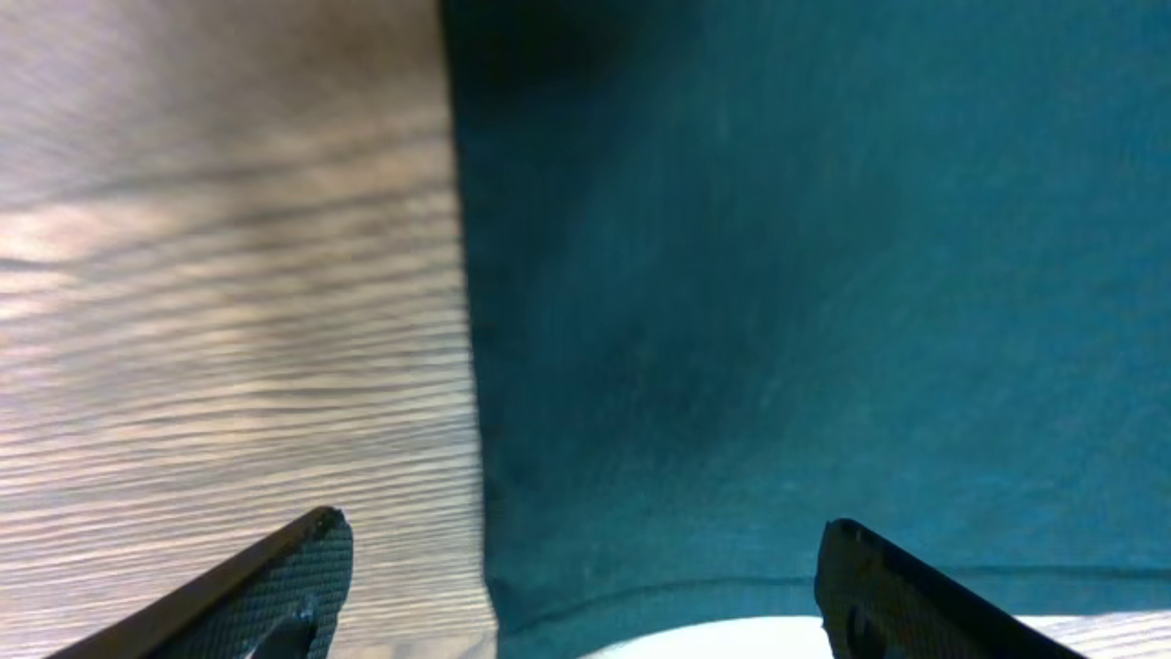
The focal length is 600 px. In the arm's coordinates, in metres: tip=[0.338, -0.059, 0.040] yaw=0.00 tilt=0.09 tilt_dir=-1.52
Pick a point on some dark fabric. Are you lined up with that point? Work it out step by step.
Dark fabric: pixel (818, 200)
Going straight down, the gripper lands at: (583, 373)
Error right in the image ≈ 0.045 m
Error up in the image ≈ 0.042 m
Image right, in the arm's axes = (cos(yaw), sin(yaw)) = (cos(0.00), sin(0.00)) = (1.000, 0.000)
Image up, in the arm's axes = (-sin(yaw), cos(yaw)) = (0.000, 1.000)
Move = error right · image right + error up · image up = 0.045 · (1.000, 0.000) + 0.042 · (0.000, 1.000) = (0.045, 0.042) m
Target = tip + move = (0.338, -0.059) + (0.045, 0.042) = (0.383, -0.017) m
Distance to move = √(0.045² + 0.042²) = 0.062 m
Lined up (within 0.02 m)? 0.062 ≥ 0.02, so no
